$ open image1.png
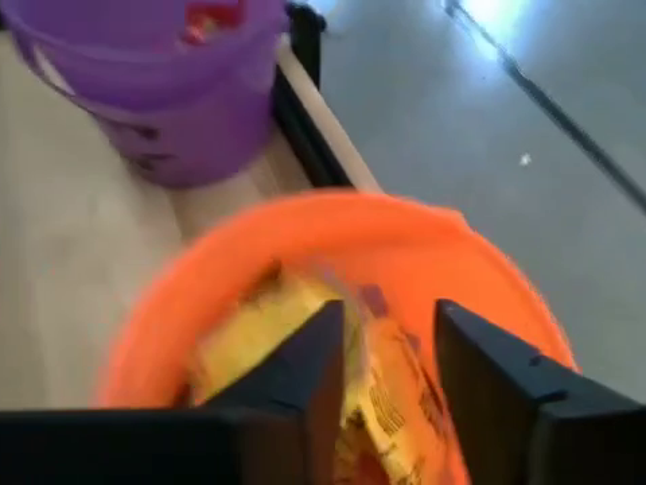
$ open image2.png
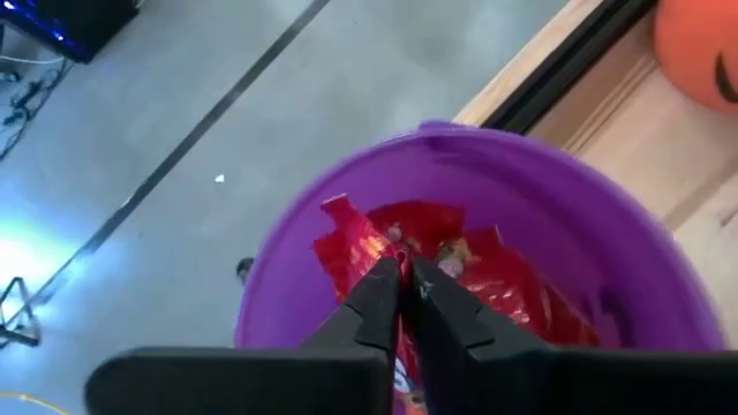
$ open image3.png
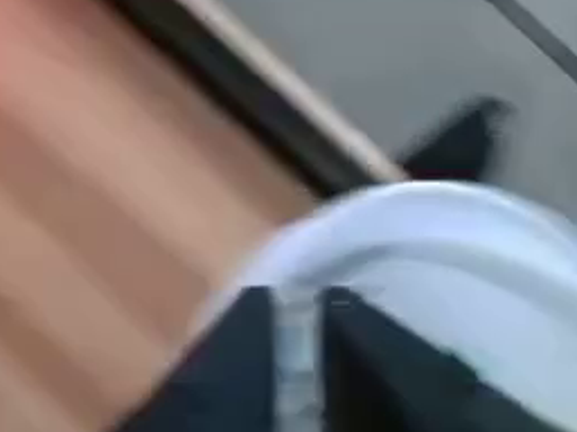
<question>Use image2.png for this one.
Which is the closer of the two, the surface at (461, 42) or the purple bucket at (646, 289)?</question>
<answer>The purple bucket at (646, 289) sits closer.</answer>
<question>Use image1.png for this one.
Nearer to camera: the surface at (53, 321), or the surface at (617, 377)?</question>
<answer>Pretty sure it's the surface at (53, 321).</answer>
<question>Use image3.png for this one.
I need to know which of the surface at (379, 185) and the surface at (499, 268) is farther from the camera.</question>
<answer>That would be the surface at (379, 185).</answer>
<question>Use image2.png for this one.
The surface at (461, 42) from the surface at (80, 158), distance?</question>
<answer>Around 75.4 inches.</answer>
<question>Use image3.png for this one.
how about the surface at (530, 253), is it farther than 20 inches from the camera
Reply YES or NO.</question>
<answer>NO.</answer>
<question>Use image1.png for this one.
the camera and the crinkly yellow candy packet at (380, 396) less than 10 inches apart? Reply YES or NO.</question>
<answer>YES.</answer>
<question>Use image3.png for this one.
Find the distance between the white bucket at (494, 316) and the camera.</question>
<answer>It's 9.4 inches away.</answer>
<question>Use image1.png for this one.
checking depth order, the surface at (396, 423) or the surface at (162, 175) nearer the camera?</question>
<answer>The nearer one is the surface at (396, 423).</answer>
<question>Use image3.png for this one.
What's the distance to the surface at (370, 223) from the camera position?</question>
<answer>Around 8.3 inches.</answer>
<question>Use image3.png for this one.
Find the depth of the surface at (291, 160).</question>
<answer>Roughly 13.1 inches.</answer>
